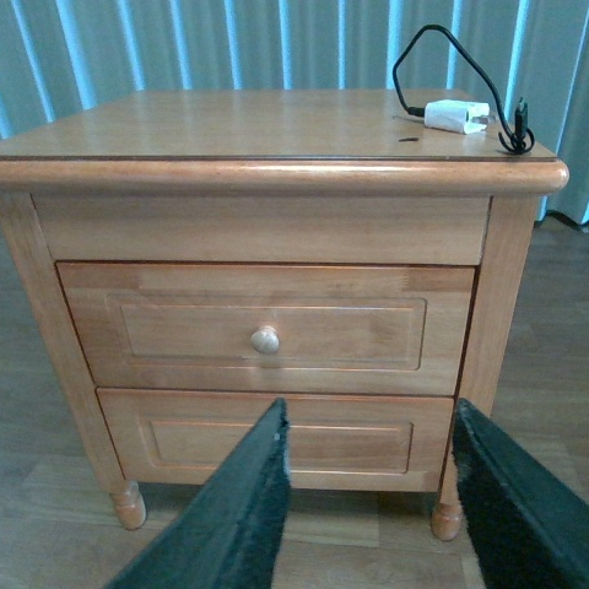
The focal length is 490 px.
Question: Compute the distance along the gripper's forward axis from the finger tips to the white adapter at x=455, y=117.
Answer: Projected onto the approach axis, the distance from the fingertips to the white adapter at x=455, y=117 comes to 15.1 inches.

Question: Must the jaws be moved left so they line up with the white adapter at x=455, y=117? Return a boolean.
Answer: false

